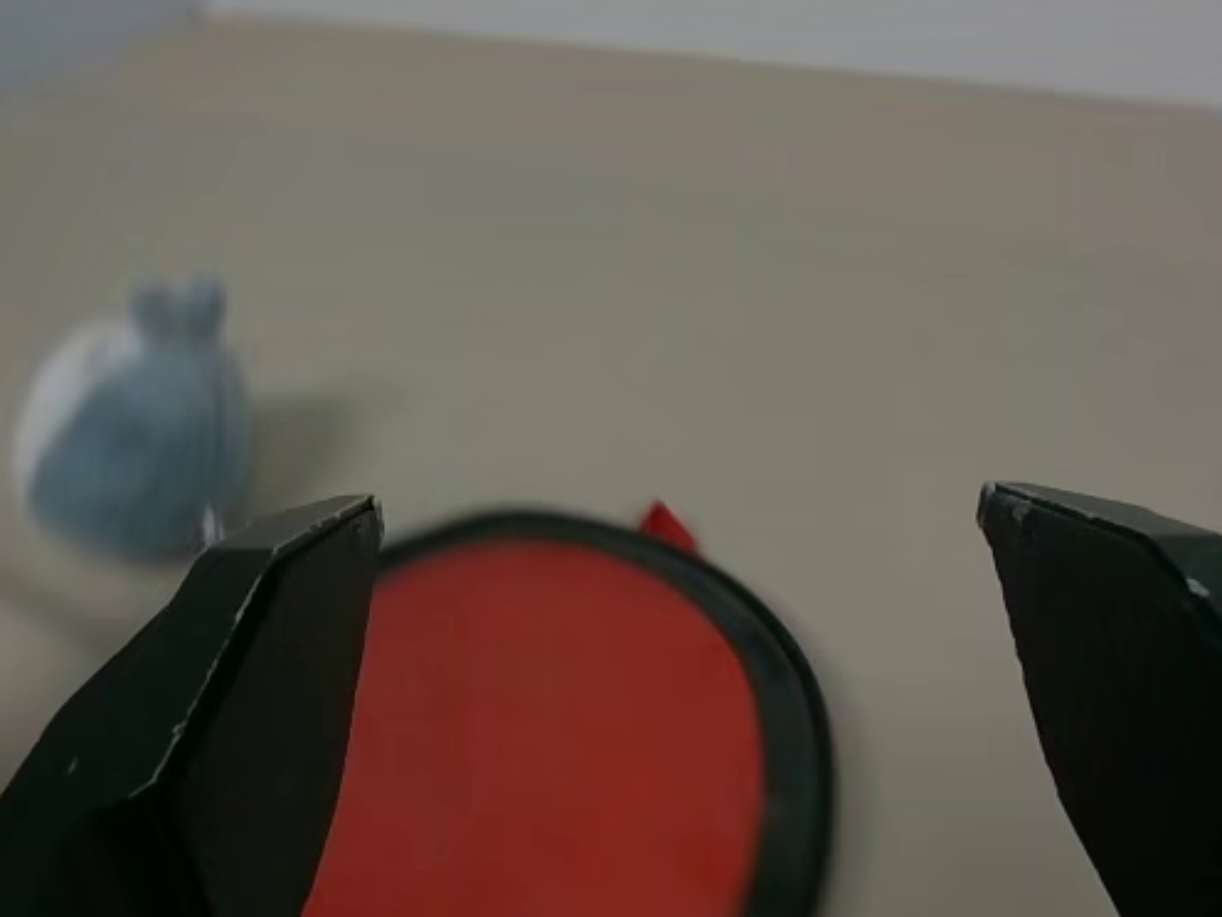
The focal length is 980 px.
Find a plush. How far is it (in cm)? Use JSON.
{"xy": [134, 427], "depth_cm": 30.0}
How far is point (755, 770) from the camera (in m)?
0.244
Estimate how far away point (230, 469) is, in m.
0.316
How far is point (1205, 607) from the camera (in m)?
0.069
